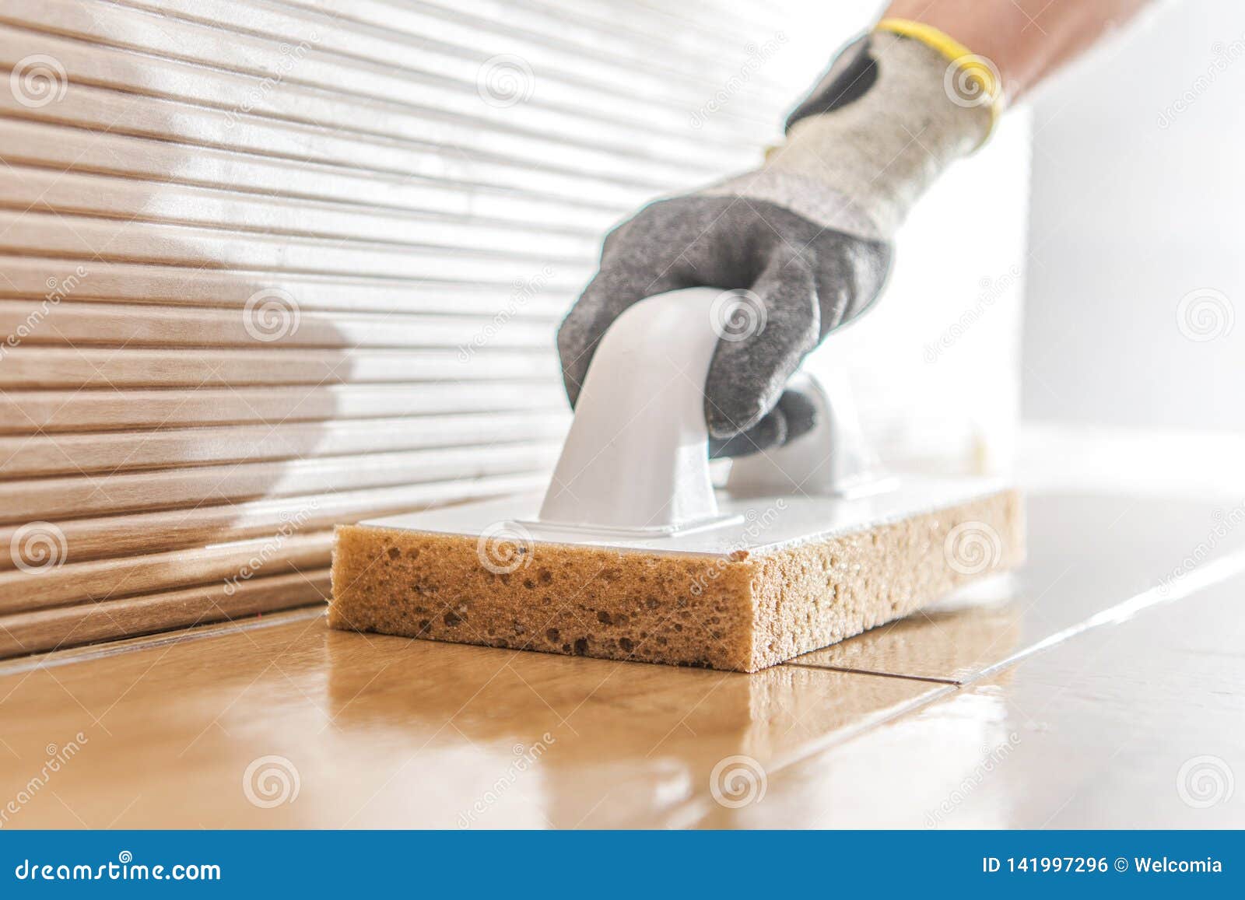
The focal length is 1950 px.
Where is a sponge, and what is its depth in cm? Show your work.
Location: (668, 585)
Edge pixels: (329, 610), (1021, 555)
Apparent size = √((1021 − 329)² + (610 − 555)²) = 694 px
Actual size ≈ 24.3 cm
Depth = focal length × actual size / apparent size = 1950 × 24.3 / 694 = 68.3 cm
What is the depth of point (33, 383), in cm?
67.0
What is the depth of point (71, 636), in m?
0.685
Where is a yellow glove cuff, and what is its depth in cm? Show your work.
Location: (966, 64)
Edge pixels: (883, 19), (1002, 106)
Apparent size = √((1002 − 883)² + (106 − 19)²) = 147 px
Actual size ≈ 5.7 cm
Depth = focal length × actual size / apparent size = 1950 × 5.7 / 147 = 75.6 cm
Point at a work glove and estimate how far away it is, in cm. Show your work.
Location: (797, 225)
Edge pixels: (573, 404), (965, 50)
Apparent size = √((965 − 573)² + (404 − 50)²) = 528 px
Actual size ≈ 19.8 cm
Depth = focal length × actual size / apparent size = 1950 × 19.8 / 528 = 73.1 cm
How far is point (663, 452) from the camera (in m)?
0.696
